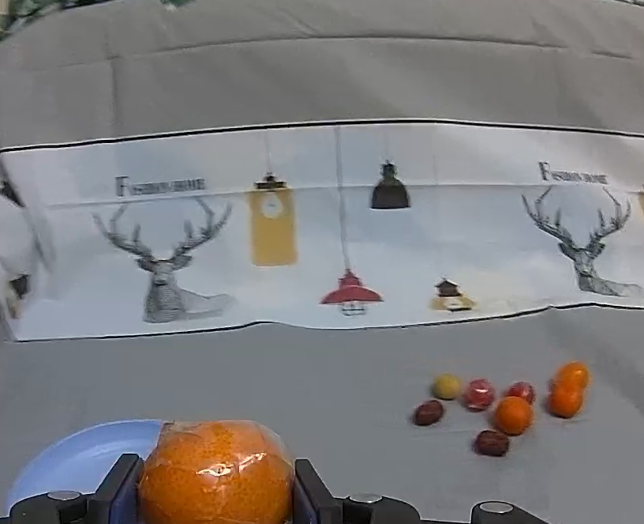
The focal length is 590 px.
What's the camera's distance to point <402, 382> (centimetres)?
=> 62.2 centimetres
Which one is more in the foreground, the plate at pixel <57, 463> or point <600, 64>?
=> the plate at pixel <57, 463>
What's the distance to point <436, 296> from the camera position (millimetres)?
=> 787 millimetres
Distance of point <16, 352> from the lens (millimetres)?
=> 663 millimetres
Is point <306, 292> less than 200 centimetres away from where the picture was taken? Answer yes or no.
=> yes
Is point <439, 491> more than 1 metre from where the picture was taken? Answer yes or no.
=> no
